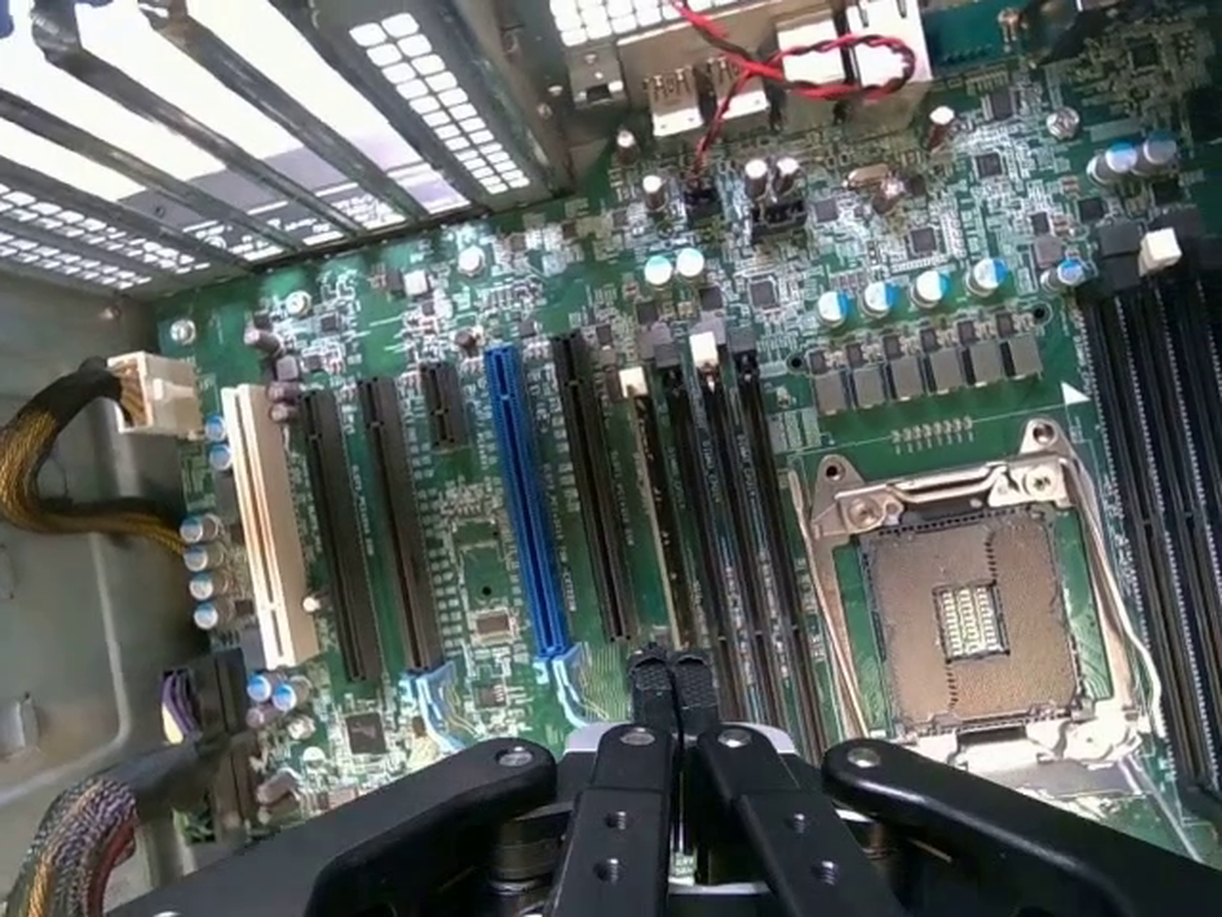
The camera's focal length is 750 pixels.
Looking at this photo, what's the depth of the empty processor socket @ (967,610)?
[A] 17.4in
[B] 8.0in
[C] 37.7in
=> [B]
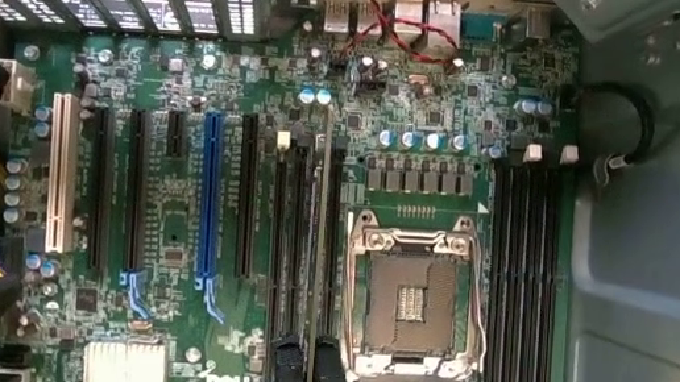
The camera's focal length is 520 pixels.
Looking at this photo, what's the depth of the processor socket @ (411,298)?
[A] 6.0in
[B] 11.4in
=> [B]
